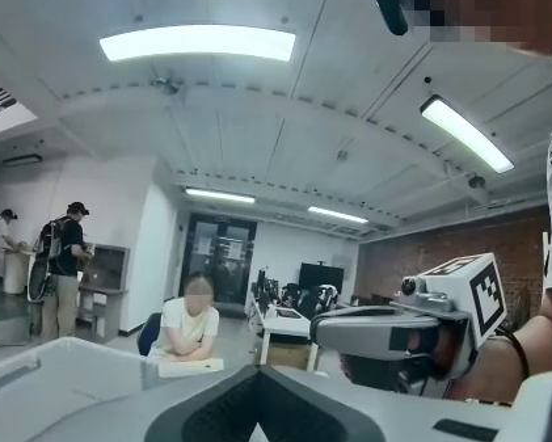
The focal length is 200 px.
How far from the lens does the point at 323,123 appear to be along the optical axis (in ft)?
6.443

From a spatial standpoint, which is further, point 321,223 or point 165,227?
point 321,223

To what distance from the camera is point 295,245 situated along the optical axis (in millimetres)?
4742

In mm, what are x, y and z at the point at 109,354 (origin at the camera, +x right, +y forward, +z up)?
(-453, 344, -343)

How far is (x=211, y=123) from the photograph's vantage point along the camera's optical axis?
2.318 m

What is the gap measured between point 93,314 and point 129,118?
8.530ft

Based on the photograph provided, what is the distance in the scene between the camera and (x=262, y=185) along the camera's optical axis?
3.793m

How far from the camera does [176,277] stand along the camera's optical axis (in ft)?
14.179

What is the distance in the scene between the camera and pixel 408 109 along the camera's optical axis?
67.59 inches

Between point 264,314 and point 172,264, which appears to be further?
point 172,264

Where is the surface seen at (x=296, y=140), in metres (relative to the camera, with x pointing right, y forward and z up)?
(0.271, 2.533, 1.017)

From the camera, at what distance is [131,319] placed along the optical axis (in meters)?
2.244

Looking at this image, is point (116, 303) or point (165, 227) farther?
point (165, 227)

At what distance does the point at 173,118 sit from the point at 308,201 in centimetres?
265.5

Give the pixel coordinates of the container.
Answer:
(30, 383)

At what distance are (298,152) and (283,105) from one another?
912 millimetres

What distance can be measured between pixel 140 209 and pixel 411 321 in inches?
129.38

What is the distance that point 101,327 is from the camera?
68.52 inches
